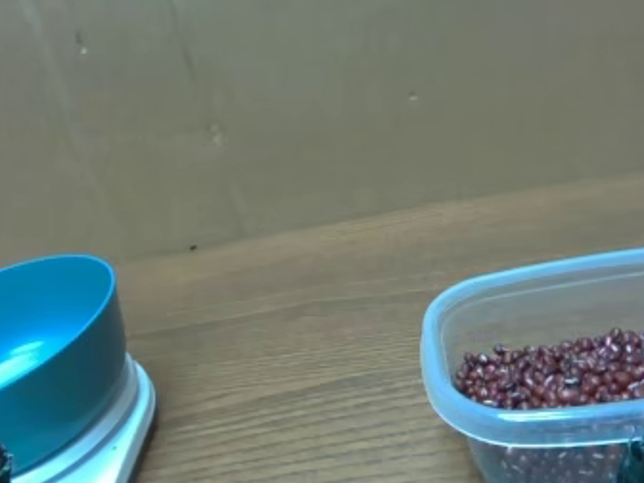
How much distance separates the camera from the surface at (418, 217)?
~59.6 cm
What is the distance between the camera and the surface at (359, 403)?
~38.2 cm
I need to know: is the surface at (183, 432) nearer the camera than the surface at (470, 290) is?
nope
